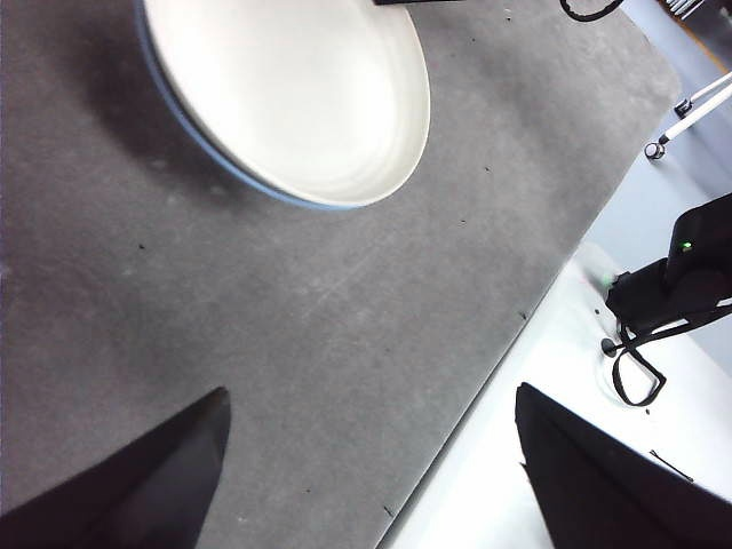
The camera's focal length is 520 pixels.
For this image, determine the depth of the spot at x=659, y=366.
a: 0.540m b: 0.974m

a

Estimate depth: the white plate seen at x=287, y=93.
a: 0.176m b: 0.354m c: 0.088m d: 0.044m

b

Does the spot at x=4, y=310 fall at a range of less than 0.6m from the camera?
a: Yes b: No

a

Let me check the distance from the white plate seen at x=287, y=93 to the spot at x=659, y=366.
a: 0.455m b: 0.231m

a

